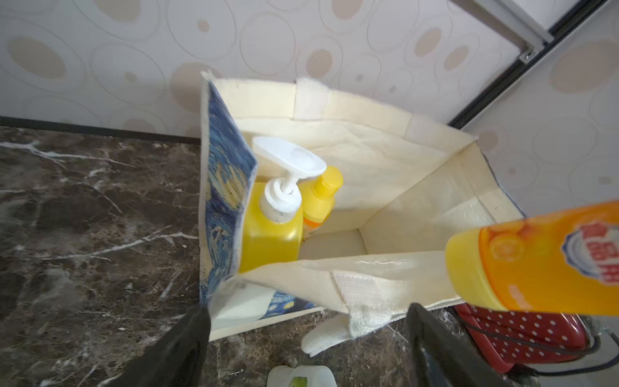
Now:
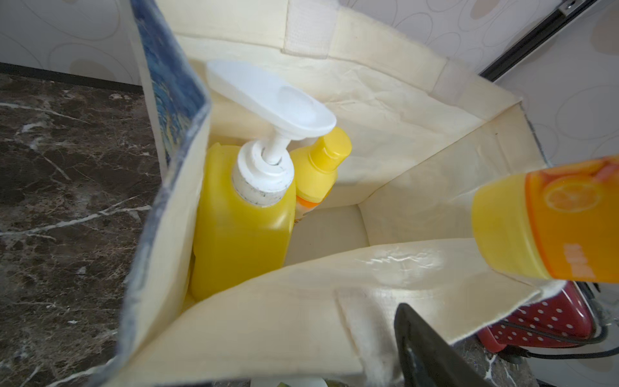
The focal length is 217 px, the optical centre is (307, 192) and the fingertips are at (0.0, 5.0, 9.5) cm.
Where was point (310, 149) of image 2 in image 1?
[312, 183]
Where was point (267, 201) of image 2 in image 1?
[284, 218]
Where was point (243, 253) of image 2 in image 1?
[267, 257]
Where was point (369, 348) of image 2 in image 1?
[354, 302]
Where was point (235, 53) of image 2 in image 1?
[262, 124]
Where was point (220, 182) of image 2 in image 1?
[252, 206]
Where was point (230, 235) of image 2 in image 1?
[259, 243]
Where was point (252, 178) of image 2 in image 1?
[274, 203]
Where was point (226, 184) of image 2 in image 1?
[256, 208]
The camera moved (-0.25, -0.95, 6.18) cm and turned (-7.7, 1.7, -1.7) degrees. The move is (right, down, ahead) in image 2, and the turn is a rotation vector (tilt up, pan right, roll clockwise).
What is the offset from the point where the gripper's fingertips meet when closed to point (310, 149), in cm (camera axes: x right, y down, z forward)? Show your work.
Match in image 1: (312, 183)
Lens distortion: small
Corrected for the turn = (312, 183) rotated by (7.7, -1.7, 1.7) degrees = (306, 154)
Parallax in y = 154 - 149 = 5 px, too small to triangulate
Estimated depth: about 18.0 cm
Right of the camera: about 0.3 cm
Down from the camera: about -3.3 cm
Offset = (right, down, depth) - fingertips = (0.3, -3.3, 18.0) - (0.0, 5.0, 9.5) = (0.3, -8.3, 8.5) cm
If I closed now, would that point be between the fingertips? no
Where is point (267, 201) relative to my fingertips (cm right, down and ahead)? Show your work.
Match in image 1: (284, 218)
Lens distortion: small, but non-square pixels can throw off triangulation
Estimated depth: about 12.8 cm
Right of the camera = (x - centre x) * depth / focal length = (267 - 307) * 12.8 / 217 = -2.4 cm
Down from the camera = (y - centre y) * depth / focal length = (201 - 192) * 12.8 / 217 = 0.5 cm
Offset = (right, down, depth) - fingertips = (-2.4, 0.5, 12.8) - (0.0, 5.0, 9.5) = (-2.4, -4.5, 3.3) cm
If I closed now, would that point be between the fingertips? no
